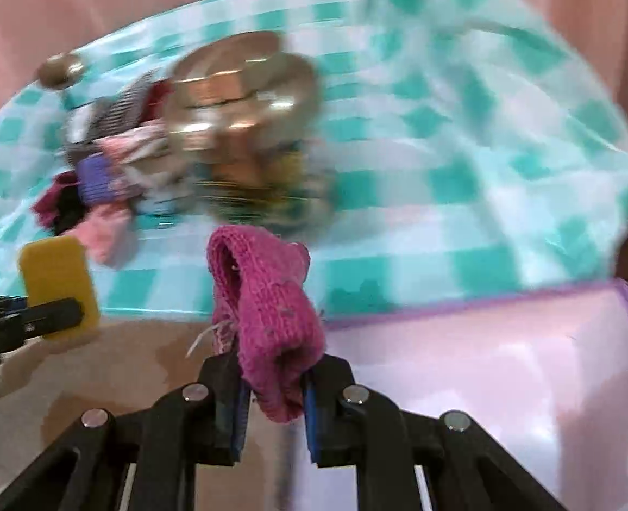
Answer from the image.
Along the optical axis, what's the offset from the magenta knitted sock at x=268, y=317 to the point at x=508, y=51? Round it. Use a full sentence. In this image, the point at x=508, y=51 is behind the magenta knitted sock at x=268, y=317 by roughly 19 centimeters.
How far into the scene is the point at x=165, y=119, counting from the camera? Round it. Use a full sentence. The distance from the camera to the point at x=165, y=119 is 22 centimeters.
Estimate the distance from the camera to the point at x=206, y=150. Round it. Use a full sentence. As far as I can tell, the point at x=206, y=150 is 21 centimeters from the camera.
What distance separates the point at x=59, y=138 from the camera? Round it. Use a full sentence. The distance from the camera to the point at x=59, y=138 comes out to 47 centimeters.
Of the point at x=24, y=195 and the point at x=490, y=278, which is a longer way from the camera? Use a full sentence. Depth comparison of the point at x=24, y=195 and the point at x=490, y=278: the farther is the point at x=24, y=195.
Find the depth of the point at x=384, y=378. Round it. Use a full sentence. Measured from the camera, the point at x=384, y=378 is 22 centimeters away.
